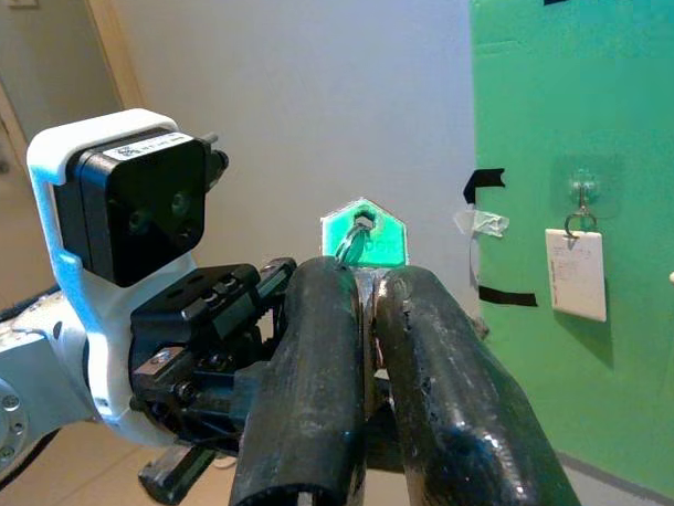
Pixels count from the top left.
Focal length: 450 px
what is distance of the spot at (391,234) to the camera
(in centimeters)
11.3 cm, roughly.
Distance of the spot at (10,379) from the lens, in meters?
The depth is 0.174 m.
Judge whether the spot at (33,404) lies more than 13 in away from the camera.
No.
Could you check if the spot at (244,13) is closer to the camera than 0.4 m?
No.
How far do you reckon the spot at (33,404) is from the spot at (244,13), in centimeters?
My estimate is 48.8 cm.
